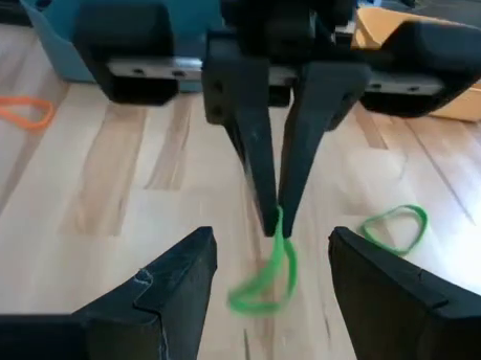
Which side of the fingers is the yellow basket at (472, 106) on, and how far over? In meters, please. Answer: right 0.271 meters
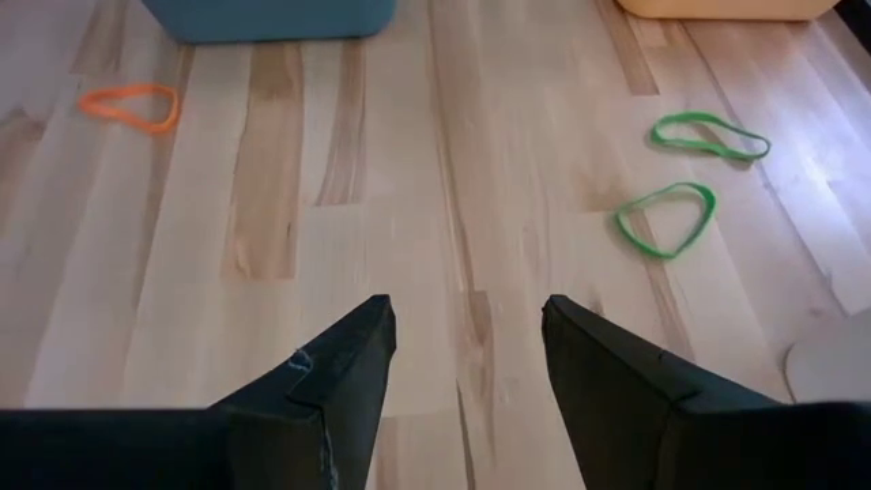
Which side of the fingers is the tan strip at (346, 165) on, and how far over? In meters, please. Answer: left 0.069 meters
